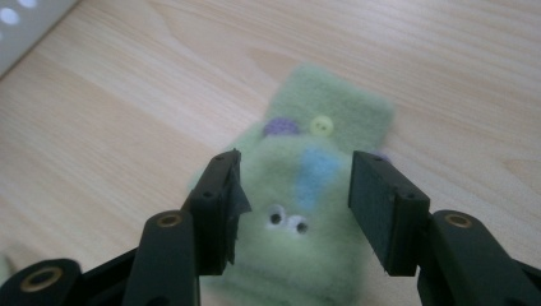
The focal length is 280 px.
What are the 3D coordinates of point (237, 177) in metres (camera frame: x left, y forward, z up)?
(0.011, 0.094, -0.008)

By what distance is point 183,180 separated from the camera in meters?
0.149

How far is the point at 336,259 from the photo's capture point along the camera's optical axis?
112mm

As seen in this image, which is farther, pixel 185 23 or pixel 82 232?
pixel 185 23

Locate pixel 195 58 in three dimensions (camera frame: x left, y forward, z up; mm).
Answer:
(47, 175, 60)

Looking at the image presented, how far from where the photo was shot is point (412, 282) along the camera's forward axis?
0.401ft

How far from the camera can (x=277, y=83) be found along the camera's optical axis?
0.162 meters

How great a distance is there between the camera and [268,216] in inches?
4.57

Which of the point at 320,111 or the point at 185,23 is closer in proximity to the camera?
the point at 320,111

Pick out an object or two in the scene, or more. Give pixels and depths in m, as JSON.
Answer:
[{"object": "decorated mitten", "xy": [305, 190], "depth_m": 0.121}]

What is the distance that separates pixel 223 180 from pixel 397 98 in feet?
0.379

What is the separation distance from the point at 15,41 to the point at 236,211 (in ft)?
0.649

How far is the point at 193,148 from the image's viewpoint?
0.154m

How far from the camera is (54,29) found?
0.644 ft

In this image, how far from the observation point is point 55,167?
16.1 cm

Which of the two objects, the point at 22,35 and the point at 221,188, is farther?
the point at 22,35

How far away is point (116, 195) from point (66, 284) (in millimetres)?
111

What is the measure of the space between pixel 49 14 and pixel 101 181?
0.408ft
